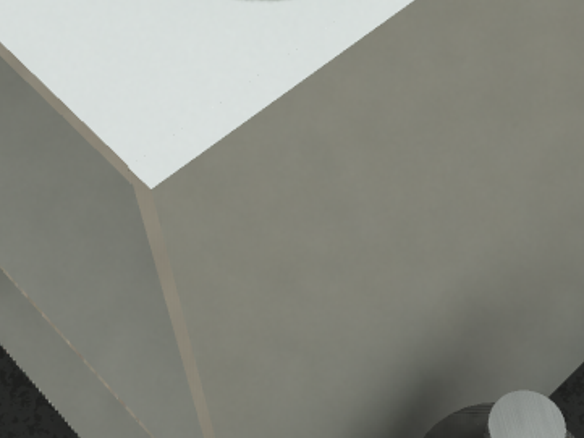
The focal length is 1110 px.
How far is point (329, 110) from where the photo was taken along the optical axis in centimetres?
28.9

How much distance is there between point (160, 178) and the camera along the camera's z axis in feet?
0.84

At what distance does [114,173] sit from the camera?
56.8cm

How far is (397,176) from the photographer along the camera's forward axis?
346 mm

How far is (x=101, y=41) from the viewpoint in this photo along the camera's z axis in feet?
0.92

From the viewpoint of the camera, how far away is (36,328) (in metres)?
0.81

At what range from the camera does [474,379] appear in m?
0.58

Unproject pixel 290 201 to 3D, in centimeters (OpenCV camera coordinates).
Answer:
(0.0, -0.5, 30.6)

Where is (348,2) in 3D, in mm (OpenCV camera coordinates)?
(15, -56, 284)

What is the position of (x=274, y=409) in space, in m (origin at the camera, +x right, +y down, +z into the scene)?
(-0.006, 0.068, 0.401)

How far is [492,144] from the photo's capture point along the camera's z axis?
387mm

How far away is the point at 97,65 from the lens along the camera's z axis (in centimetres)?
27.5
